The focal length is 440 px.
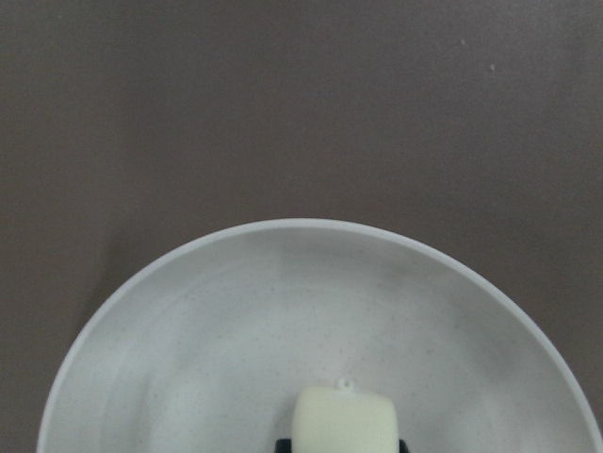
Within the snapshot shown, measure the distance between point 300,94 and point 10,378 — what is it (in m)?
0.176

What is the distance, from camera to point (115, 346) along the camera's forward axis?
0.550 ft

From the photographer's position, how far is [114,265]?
0.184 meters

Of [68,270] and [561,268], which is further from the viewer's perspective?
[68,270]

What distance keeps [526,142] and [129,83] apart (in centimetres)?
15.7

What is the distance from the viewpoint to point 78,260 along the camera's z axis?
186mm

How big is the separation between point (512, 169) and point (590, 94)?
1.48 inches

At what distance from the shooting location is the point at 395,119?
16.6 cm

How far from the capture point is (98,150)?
0.182 meters

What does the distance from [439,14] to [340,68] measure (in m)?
0.041

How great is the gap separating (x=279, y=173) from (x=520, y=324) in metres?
0.102

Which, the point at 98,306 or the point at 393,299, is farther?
the point at 98,306

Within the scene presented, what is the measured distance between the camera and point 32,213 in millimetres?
187

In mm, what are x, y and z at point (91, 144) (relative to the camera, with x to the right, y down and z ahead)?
(-88, -34, 183)

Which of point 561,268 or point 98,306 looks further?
point 98,306

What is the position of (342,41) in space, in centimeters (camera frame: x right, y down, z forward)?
(1.5, -7.1, 16.8)

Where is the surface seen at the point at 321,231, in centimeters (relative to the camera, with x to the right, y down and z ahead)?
(0.7, 0.2, 14.9)

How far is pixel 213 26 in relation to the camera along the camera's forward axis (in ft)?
0.571

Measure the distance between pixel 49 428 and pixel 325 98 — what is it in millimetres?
161

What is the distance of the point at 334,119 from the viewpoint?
0.169 m

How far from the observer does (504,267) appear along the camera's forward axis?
16.3 cm
